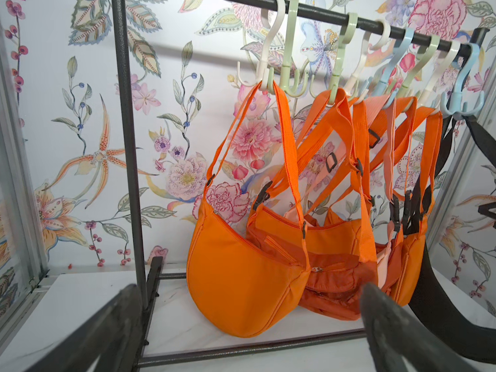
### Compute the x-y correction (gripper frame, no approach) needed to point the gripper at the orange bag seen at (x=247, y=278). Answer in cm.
0.9cm to the left / 26.4cm down.

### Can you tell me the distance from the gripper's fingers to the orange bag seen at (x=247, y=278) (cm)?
34.5cm.

